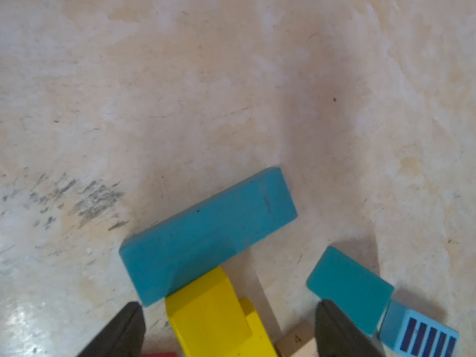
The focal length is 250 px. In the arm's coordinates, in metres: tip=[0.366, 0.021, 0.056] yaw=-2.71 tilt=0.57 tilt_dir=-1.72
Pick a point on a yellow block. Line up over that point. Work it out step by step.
Yellow block: pixel (206, 314)
Where the gripper would land: (215, 293)
Error right in the image ≈ -0.004 m
Error up in the image ≈ -0.008 m
Image right, in the arm's axes = (cos(yaw), sin(yaw)) = (cos(-2.71), sin(-2.71)) = (-0.908, -0.418)
Image up, in the arm's axes = (-sin(yaw), cos(yaw)) = (0.418, -0.908)
Move = error right × image right + error up × image up = -0.004 × (-0.908, -0.418) + (-0.008) × (0.418, -0.908) = (0.000, 0.009) m
Goal = tip + move = (0.366, 0.021) + (0.000, 0.009) = (0.366, 0.030) m
Distance to move = √(0.000² + 0.009²) = 0.009 m
Lined up before moving (within 0.02 m)? 0.009 < 0.02, so yes
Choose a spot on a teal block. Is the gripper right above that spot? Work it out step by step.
Teal block: pixel (341, 282)
Where the gripper would land: (215, 293)
Error right in the image ≈ 0.084 m
Error up in the image ≈ -0.012 m, ignoring height (the point only appears above the landing spot because of the viewpoint)
Image right, in the arm's axes = (cos(yaw), sin(yaw)) = (cos(-2.71), sin(-2.71)) = (-0.908, -0.418)
Image up, in the arm's axes = (-sin(yaw), cos(yaw)) = (0.418, -0.908)
Move = error right × image right + error up × image up = 0.084 × (-0.908, -0.418) + (-0.012) × (0.418, -0.908) = (-0.081, -0.024) m
Goal = tip + move = (0.366, 0.021) + (-0.081, -0.024) = (0.285, -0.003) m
Distance to move = √((-0.081)² + (-0.024)²) = 0.084 m
Lined up (within 0.02 m)? 0.084 ≥ 0.02, so no
